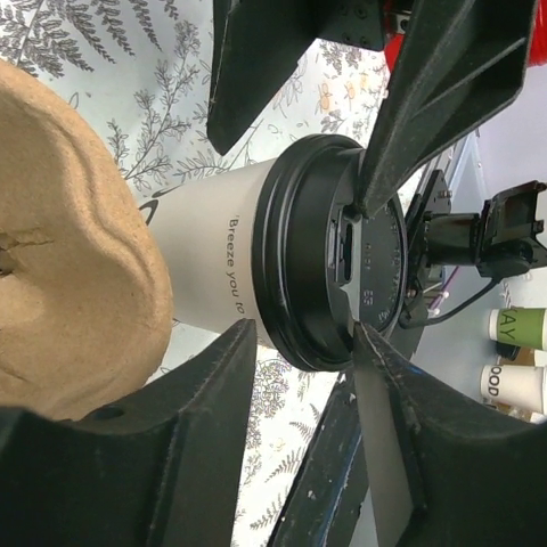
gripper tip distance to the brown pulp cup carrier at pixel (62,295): 0.081 m.
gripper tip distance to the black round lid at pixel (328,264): 0.024 m.
